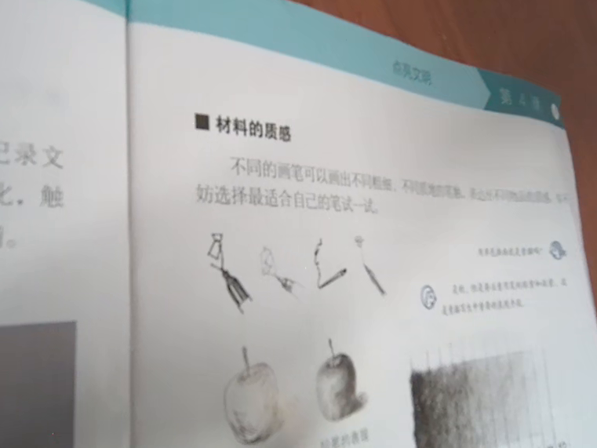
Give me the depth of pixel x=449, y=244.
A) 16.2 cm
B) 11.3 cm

A

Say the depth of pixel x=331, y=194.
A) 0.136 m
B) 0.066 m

A

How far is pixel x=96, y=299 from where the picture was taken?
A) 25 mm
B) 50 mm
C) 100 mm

C

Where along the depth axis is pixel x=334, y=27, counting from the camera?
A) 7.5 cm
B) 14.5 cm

B

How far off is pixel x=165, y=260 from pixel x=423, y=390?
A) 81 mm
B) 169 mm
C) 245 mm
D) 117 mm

A

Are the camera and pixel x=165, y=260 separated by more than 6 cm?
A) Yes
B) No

A

